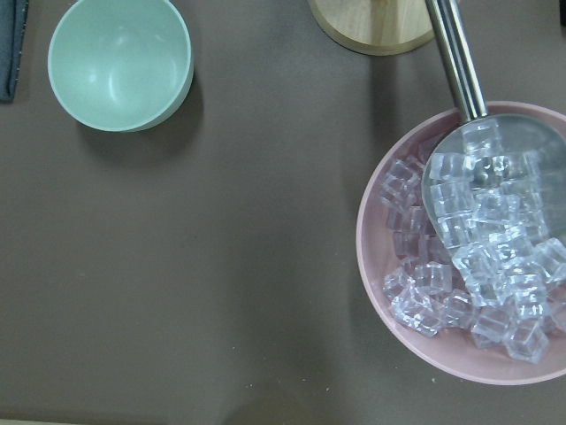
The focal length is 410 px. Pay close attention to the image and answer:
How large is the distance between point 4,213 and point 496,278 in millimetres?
463

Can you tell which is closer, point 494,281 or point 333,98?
point 494,281

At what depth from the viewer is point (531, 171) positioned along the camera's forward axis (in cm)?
29.1

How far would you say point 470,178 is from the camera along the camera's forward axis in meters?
0.299

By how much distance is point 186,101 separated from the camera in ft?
1.344

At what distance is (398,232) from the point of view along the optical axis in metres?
0.361

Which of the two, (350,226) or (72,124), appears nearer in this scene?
(350,226)

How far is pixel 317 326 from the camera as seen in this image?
1.268ft

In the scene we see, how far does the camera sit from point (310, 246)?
0.391 m

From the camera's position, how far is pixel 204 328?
397mm

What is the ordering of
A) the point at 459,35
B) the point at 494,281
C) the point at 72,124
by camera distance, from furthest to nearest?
the point at 72,124 → the point at 494,281 → the point at 459,35

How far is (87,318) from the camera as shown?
1.340ft

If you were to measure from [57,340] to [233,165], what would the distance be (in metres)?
0.251

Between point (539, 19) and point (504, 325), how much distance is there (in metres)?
0.288

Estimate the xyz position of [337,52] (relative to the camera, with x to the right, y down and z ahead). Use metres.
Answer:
(0.053, -0.154, 0.397)

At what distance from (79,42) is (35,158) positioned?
12.9 centimetres

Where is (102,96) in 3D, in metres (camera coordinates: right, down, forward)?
(-0.177, -0.112, 0.398)

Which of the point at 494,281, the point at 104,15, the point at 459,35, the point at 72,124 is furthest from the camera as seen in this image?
the point at 72,124

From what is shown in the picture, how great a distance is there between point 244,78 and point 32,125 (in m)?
0.228

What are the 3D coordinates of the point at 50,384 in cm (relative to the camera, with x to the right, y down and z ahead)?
(-23.4, 17.5, 40.9)

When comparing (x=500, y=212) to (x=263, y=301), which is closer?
(x=500, y=212)

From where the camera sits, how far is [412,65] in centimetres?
39.0

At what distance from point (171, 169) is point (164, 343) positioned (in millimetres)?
172
